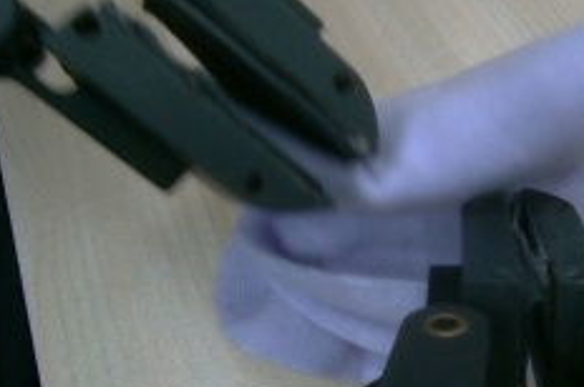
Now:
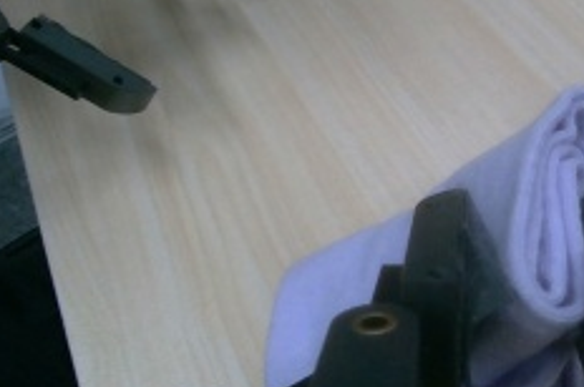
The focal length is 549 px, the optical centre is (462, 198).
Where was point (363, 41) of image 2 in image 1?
out of view
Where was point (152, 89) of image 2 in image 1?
moved
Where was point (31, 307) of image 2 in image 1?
out of view
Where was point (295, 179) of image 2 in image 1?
hidden
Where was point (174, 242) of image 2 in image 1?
hidden
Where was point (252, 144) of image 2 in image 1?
out of view
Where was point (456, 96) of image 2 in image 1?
out of view
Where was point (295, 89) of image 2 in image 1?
out of view
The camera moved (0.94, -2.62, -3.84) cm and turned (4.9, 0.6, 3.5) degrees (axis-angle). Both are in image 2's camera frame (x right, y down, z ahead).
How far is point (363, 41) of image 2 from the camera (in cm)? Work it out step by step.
Same point in image 1: out of view, so can't triangulate
Depth ≈ 23.1 cm
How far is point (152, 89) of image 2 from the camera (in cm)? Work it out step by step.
Same point in image 1: it moved, so can't triangulate
Depth ≈ 19.2 cm
